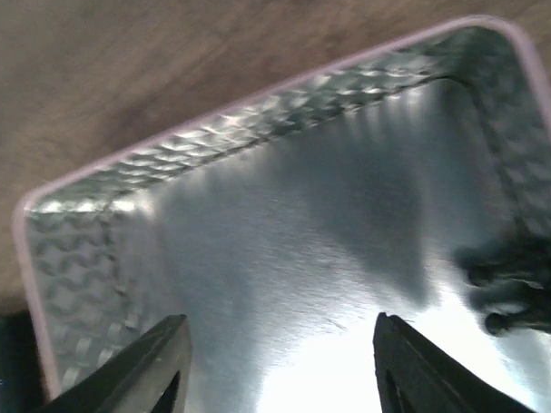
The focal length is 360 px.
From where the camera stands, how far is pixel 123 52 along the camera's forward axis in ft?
0.57

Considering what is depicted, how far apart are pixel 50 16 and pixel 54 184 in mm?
117

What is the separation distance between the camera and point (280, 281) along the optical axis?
0.496 ft

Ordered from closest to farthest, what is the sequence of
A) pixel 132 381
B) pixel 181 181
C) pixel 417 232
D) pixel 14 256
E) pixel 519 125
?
pixel 132 381, pixel 519 125, pixel 417 232, pixel 181 181, pixel 14 256

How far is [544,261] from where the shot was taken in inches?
4.65

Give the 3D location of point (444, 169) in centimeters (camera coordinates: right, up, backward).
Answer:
(6.5, 1.4, -13.5)

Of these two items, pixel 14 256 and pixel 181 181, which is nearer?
pixel 181 181

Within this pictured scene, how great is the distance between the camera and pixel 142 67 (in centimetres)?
17.2

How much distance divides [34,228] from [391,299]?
14.0 cm

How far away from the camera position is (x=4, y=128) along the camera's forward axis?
0.641 ft

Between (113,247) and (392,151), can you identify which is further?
(113,247)

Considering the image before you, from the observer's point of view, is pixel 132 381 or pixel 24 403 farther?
pixel 24 403

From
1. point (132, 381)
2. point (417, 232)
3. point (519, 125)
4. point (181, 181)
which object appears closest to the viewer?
point (132, 381)

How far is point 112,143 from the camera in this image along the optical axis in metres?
0.18

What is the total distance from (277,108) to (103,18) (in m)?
0.12

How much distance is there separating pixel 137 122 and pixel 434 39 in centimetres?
13.3

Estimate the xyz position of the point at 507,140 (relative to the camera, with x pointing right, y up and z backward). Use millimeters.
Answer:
(79, 23, -120)

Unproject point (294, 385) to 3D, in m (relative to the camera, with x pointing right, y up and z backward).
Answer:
(0.008, -0.077, -0.150)

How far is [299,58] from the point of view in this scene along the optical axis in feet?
0.50

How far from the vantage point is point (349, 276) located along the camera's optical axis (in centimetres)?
14.4

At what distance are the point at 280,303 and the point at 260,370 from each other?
0.03m

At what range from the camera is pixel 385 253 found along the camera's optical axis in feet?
0.46

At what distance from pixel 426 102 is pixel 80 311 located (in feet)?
0.53
